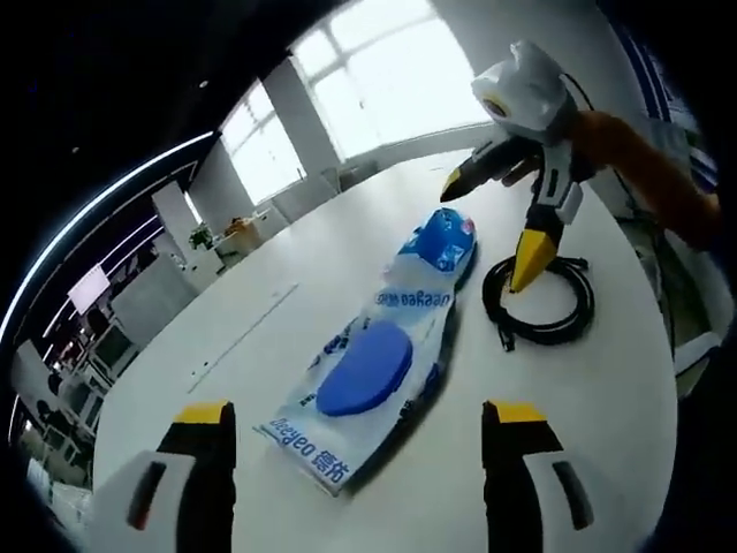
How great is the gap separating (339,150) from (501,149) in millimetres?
2728

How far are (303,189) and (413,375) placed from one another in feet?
5.391

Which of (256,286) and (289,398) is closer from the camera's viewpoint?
(289,398)

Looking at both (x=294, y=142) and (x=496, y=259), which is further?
(x=294, y=142)

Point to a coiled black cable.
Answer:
(541, 302)

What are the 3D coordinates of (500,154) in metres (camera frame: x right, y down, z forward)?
(0.142, -0.144, 0.199)

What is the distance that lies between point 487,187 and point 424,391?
1.893ft

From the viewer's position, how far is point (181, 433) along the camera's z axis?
0.201ft

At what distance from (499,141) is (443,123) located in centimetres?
204.2

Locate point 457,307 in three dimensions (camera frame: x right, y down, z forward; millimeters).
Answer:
(101, 16, 255)

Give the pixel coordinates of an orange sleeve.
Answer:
(645, 161)

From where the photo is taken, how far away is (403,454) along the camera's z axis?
15.0 centimetres

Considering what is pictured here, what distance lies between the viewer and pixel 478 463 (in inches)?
4.78

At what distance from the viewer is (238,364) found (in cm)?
32.0

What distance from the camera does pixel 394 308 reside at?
0.926 ft

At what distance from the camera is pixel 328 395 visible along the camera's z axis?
0.206 m

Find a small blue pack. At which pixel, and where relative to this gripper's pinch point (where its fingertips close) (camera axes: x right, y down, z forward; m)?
[445,240], offset (0.110, -0.121, 0.190)

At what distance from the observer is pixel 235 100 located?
2597mm

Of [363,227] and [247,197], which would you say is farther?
[247,197]

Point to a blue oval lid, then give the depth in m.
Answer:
(369, 366), 0.215 m

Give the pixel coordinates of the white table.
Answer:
(599, 425)

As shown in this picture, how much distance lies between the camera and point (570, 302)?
18.6cm
